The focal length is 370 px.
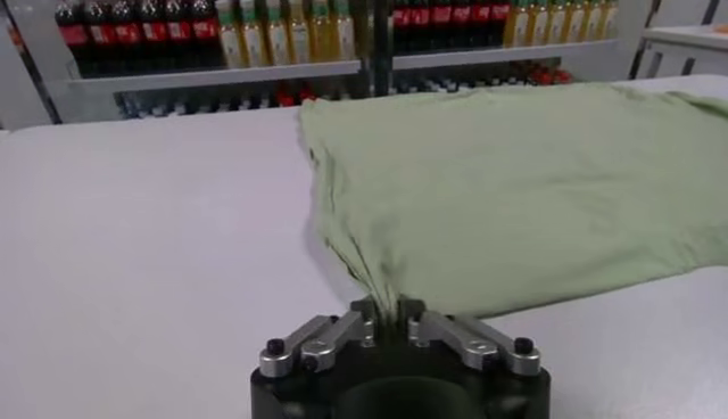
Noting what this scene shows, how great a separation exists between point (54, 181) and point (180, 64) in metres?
0.90

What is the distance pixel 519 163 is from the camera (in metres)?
0.41

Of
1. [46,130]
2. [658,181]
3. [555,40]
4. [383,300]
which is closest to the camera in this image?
[383,300]

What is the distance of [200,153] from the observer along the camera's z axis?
0.46 meters

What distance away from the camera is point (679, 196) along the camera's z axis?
34.4 centimetres

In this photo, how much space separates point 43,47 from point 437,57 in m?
1.21

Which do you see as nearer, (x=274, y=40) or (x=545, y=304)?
(x=545, y=304)

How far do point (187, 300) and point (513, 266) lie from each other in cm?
23.0

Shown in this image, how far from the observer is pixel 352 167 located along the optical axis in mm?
403

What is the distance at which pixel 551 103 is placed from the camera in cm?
56.5

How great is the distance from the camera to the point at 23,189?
1.275ft

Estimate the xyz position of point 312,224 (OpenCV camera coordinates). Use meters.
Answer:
(-0.048, 0.010, 0.327)

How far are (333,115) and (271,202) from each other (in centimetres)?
21.8

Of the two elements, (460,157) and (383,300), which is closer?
(383,300)

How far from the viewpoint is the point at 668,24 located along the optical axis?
209.4 centimetres

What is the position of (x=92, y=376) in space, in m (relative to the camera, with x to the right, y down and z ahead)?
(-0.155, 0.092, 0.209)

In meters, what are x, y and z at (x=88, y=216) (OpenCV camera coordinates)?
(-0.259, 0.003, 0.343)

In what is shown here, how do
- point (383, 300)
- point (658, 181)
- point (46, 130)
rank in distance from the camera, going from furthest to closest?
point (46, 130)
point (658, 181)
point (383, 300)

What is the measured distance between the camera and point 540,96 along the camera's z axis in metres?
0.59

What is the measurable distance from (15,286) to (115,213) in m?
0.10

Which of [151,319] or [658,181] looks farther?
[658,181]

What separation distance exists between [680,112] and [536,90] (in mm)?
198

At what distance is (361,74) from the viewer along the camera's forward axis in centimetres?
125.2
